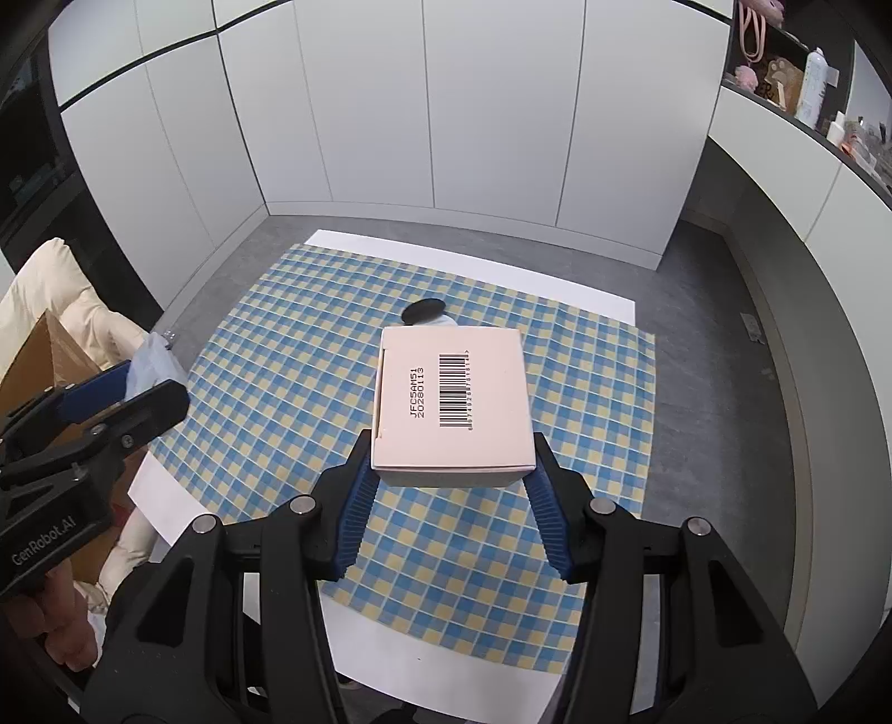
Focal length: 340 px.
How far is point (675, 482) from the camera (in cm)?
71.0
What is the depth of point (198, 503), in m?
0.285
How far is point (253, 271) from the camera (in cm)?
122.7
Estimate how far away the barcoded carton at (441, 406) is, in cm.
10.8
